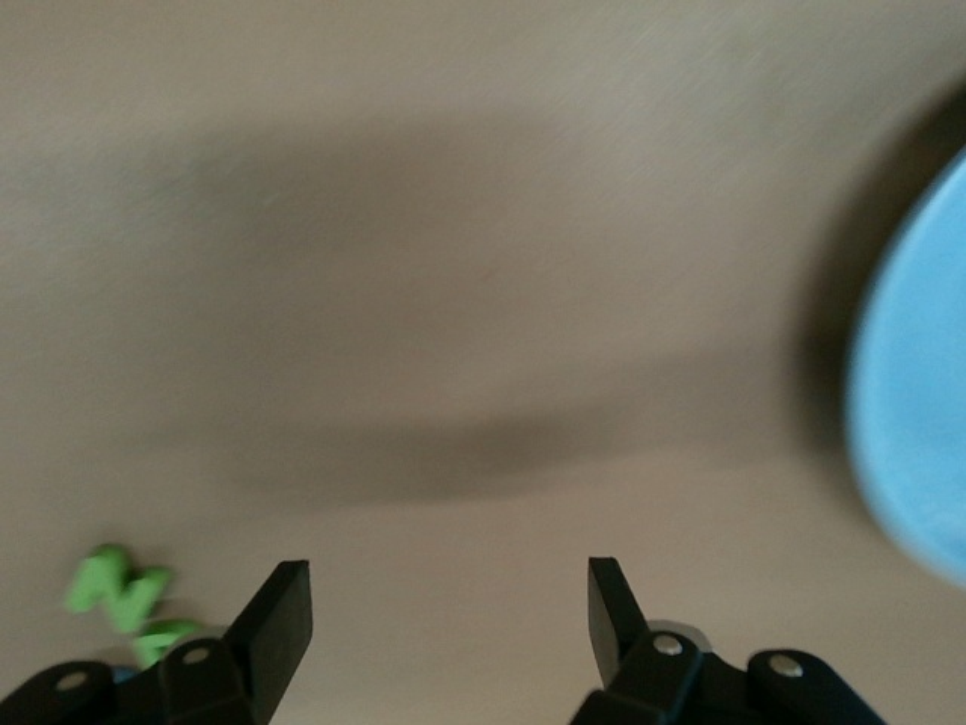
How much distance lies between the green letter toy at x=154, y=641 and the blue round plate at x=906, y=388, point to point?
Roughly 12.0 in
